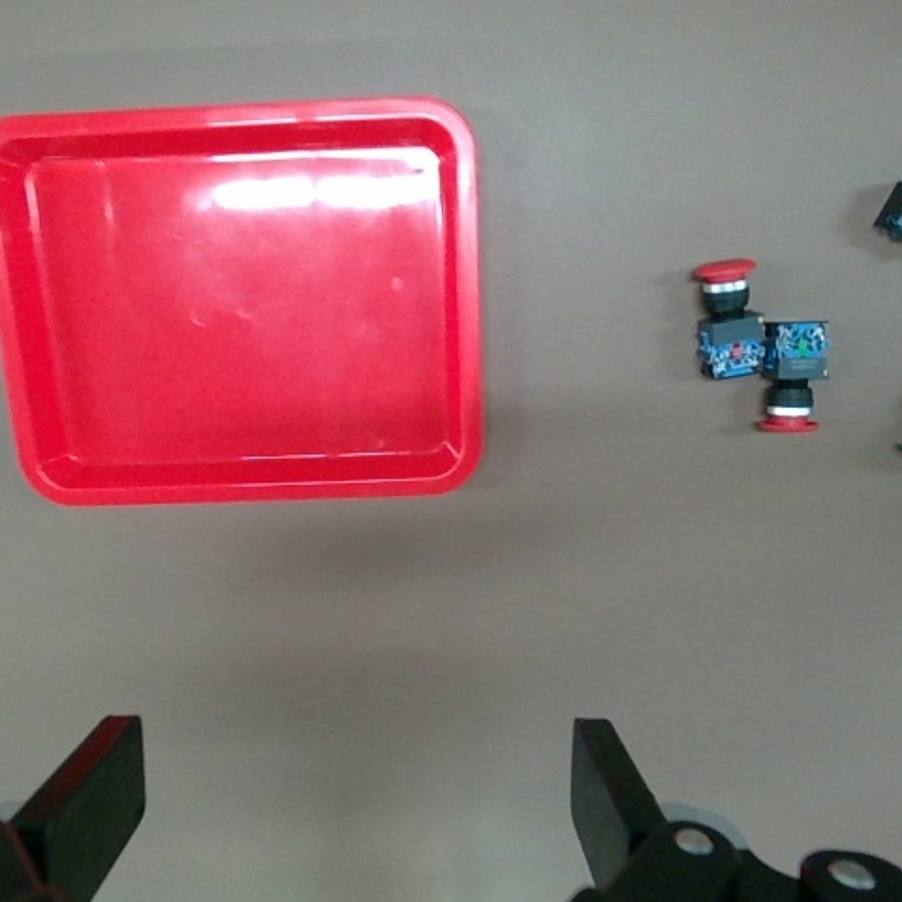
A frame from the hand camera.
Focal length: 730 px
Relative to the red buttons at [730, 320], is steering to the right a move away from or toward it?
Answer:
toward
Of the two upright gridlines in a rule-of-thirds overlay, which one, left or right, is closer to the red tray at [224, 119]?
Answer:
left
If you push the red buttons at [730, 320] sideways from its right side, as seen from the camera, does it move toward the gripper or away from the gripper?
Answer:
toward the gripper
